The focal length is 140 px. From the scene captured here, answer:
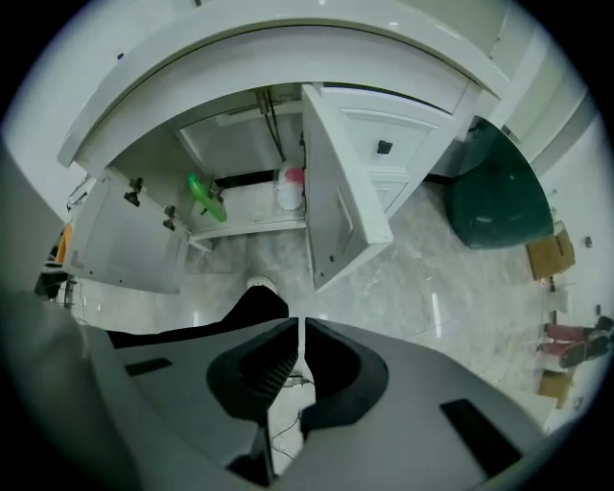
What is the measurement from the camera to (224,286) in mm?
689

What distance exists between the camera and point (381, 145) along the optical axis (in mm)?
251

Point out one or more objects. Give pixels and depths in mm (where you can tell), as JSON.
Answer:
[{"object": "green bottle", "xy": [203, 197], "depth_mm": 432}, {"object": "dark green bin", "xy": [494, 207]}]

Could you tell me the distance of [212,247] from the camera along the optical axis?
77.3 centimetres

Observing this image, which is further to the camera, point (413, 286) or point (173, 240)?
point (413, 286)

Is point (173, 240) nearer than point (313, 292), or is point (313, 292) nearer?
point (173, 240)

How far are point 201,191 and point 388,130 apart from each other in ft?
1.83

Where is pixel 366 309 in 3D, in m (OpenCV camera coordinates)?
(0.294, 0.302, 0.626)

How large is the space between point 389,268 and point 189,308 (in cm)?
110.7

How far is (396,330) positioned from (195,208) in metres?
1.17

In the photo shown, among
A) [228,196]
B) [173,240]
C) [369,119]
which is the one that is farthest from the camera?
[228,196]

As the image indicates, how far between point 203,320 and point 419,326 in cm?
112.3

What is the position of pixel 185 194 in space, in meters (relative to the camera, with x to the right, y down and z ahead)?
(-0.576, -0.249, 0.560)

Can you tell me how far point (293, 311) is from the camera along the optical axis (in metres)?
0.64

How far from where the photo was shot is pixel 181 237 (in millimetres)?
509

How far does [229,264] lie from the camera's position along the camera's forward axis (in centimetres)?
73.3

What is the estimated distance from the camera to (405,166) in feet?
1.04

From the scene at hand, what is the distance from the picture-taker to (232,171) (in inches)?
30.09
